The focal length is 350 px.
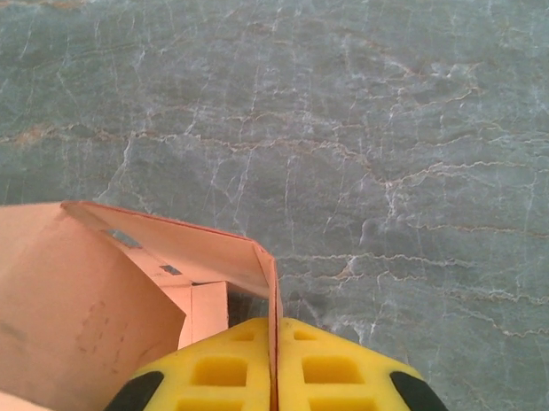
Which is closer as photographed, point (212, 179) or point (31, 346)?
point (31, 346)

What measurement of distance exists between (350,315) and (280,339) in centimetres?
9.5

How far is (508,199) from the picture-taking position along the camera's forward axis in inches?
6.89

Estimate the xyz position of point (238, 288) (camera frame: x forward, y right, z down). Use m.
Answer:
(0.152, -0.016, 0.036)

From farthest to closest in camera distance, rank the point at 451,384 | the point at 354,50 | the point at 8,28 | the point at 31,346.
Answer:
the point at 8,28 → the point at 354,50 → the point at 451,384 → the point at 31,346

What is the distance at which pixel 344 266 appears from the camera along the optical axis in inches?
6.69

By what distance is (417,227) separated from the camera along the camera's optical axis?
173 mm

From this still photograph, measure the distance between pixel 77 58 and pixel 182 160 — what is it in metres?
0.10

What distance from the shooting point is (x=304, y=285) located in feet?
0.55

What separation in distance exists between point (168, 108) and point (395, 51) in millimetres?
139

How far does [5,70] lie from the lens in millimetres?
219

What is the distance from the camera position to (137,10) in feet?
0.75

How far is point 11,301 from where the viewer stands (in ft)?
0.21

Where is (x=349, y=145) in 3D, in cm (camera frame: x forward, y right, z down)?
(18.9, 4.1, -3.3)

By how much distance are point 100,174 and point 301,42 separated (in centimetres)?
14.2

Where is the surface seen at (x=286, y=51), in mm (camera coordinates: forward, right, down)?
(211, 7, -94)

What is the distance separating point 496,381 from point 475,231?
6.8 cm

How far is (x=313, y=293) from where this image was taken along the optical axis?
0.547 ft

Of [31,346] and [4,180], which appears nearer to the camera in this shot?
[31,346]

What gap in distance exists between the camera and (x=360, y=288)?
166 millimetres

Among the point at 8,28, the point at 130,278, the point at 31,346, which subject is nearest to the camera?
the point at 31,346

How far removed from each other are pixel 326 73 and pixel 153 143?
0.11 metres

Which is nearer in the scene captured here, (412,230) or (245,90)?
(412,230)
